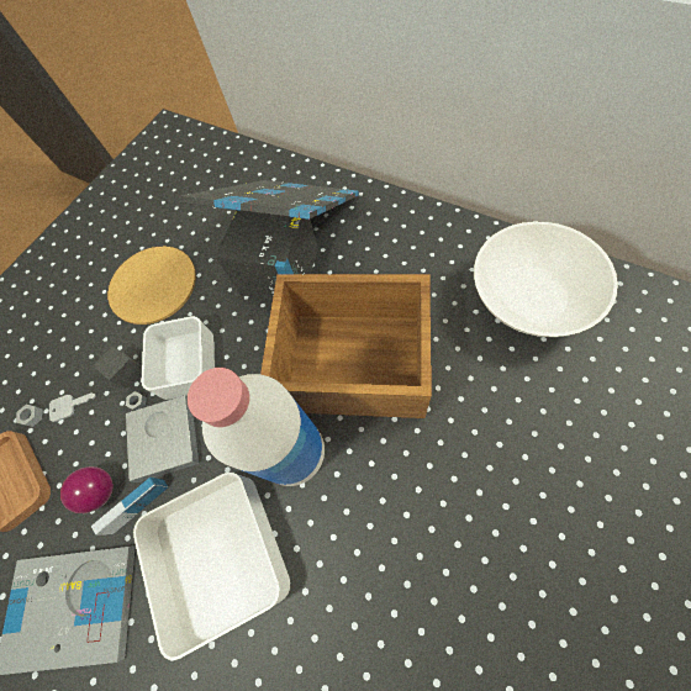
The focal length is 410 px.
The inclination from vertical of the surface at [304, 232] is 1°.
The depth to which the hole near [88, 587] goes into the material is 0.005 m.
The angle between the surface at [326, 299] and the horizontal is 90°.
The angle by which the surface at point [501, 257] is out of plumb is 43°.
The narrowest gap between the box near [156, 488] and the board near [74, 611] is 0.012 m.
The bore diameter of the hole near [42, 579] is 0.012 m.
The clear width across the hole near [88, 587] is 0.041 m.
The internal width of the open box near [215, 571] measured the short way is 0.092 m.
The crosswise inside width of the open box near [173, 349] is 0.056 m.
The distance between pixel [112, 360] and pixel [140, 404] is 0.052 m.
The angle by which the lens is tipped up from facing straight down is 25°.
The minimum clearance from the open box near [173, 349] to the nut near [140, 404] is 0.013 m.
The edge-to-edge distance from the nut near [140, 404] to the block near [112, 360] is 0.015 m.
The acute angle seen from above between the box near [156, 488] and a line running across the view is 41°.
